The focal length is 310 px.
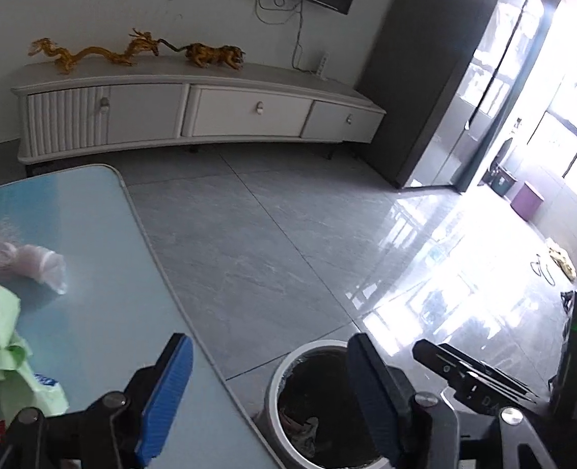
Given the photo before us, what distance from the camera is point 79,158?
40.94 inches

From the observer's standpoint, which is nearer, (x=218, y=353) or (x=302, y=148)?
(x=218, y=353)

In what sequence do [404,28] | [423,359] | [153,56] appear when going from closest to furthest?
[423,359] → [153,56] → [404,28]

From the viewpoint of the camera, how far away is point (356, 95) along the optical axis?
5.206 feet

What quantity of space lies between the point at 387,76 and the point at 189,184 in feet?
4.487

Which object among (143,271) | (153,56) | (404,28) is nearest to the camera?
(143,271)

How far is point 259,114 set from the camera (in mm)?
1285

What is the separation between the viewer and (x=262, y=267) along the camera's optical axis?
98.1 centimetres

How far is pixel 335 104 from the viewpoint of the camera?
4.799 feet

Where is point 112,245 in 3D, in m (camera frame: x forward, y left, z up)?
(0.277, 0.175, -0.009)

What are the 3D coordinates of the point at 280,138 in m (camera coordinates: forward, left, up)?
(1.459, 0.036, 0.462)

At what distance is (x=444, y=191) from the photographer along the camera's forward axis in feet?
7.222

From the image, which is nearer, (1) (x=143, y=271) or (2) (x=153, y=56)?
(1) (x=143, y=271)

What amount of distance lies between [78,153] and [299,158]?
1102mm

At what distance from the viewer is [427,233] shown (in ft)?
5.150

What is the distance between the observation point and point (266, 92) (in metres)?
1.219

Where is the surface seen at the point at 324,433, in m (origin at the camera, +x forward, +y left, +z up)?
(0.567, -0.084, -0.422)

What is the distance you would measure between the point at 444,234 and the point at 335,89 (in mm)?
1000

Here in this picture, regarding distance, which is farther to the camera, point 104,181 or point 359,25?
point 359,25

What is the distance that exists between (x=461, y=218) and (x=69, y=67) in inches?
91.20

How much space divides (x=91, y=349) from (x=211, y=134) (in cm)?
115.4

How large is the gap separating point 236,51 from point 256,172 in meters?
0.557

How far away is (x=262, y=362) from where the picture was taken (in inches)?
28.97
